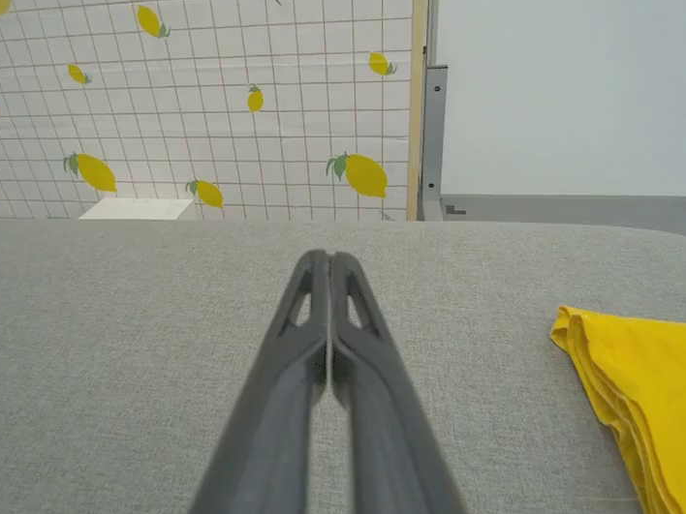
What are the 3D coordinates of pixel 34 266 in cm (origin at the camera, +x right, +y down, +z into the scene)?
(-26.2, 0.9, 39.2)

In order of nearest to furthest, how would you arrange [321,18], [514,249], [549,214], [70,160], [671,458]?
[671,458]
[514,249]
[321,18]
[70,160]
[549,214]

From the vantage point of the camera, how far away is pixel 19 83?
0.908m

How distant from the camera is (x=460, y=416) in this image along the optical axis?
10.23 inches

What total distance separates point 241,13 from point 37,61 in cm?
43.9

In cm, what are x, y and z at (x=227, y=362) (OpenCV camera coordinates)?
(-7.0, 6.4, 29.2)

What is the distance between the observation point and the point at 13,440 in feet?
0.813

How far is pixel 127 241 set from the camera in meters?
0.427

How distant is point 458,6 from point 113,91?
68.1 centimetres

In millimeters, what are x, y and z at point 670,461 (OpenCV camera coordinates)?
(133, 83, 207)

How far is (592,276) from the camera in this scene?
0.369m

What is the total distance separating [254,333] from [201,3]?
0.706 m

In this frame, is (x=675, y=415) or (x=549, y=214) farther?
(x=549, y=214)

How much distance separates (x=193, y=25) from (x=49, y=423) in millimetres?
753

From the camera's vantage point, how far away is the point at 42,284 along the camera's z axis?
36.6cm

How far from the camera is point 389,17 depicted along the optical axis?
76.8cm

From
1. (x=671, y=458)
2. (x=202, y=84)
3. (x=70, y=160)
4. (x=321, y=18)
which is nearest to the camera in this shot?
(x=671, y=458)

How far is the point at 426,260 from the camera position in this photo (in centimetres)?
38.9

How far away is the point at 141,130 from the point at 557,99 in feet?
2.728

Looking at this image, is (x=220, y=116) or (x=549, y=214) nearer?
(x=220, y=116)

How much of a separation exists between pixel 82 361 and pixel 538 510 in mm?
260

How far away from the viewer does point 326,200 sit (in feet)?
3.177
